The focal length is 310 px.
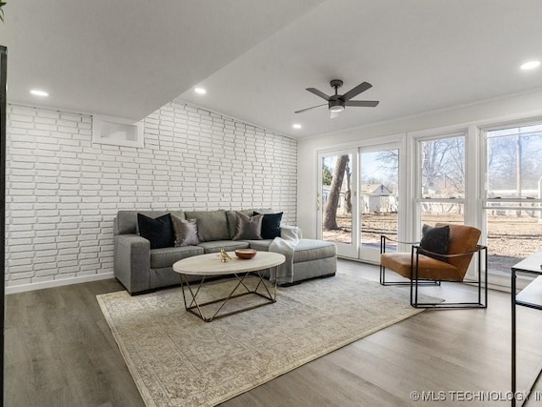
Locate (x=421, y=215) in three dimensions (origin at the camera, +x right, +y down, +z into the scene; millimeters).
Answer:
(2240, 184, 4586)

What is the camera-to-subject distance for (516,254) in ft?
12.3

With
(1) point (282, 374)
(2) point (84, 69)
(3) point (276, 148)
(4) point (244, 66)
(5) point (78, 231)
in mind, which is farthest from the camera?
(3) point (276, 148)

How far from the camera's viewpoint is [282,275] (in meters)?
3.77

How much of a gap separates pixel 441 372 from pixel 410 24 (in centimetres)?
255

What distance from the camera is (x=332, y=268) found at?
4252 mm

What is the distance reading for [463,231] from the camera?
131 inches

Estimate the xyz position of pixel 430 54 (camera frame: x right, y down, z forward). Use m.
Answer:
(1.49, -1.39, 2.89)

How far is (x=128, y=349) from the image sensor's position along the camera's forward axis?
227cm

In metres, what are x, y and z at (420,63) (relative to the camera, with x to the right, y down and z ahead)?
(1.49, -1.39, 3.06)

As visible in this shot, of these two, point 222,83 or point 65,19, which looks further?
point 222,83

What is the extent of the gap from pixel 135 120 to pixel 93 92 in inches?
39.4

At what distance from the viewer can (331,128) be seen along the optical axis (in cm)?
550

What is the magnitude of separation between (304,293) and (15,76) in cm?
355

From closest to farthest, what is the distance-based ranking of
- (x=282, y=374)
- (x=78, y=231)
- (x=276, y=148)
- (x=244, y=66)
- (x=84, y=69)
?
(x=282, y=374)
(x=84, y=69)
(x=244, y=66)
(x=78, y=231)
(x=276, y=148)

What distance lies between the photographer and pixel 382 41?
2.72m

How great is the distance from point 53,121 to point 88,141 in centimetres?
41

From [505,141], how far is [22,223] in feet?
19.2

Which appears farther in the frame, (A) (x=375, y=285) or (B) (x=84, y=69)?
(A) (x=375, y=285)

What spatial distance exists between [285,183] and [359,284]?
293 cm

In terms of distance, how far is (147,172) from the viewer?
14.8ft

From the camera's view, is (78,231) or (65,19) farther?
(78,231)

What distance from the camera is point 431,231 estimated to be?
3503 millimetres
